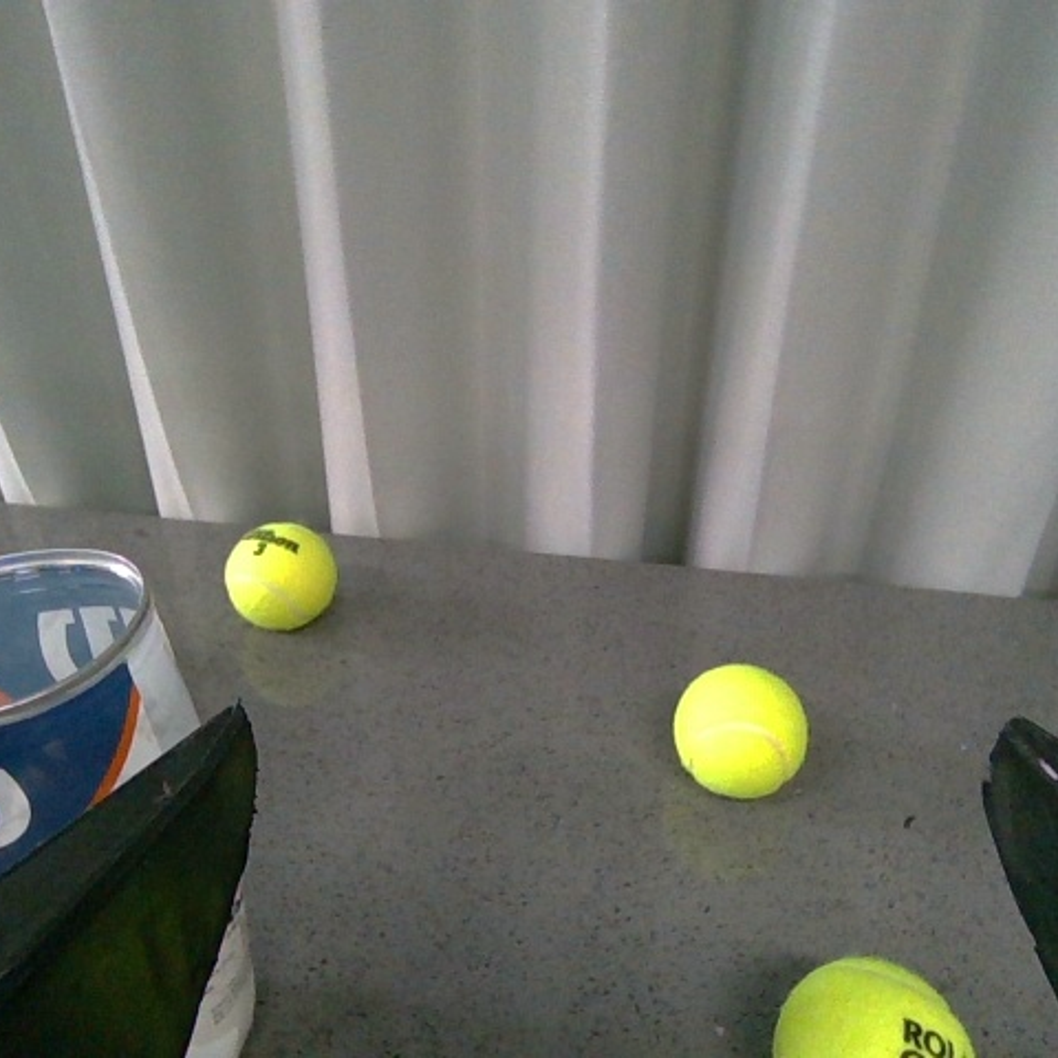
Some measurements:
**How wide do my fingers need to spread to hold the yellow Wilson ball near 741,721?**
6.5 cm

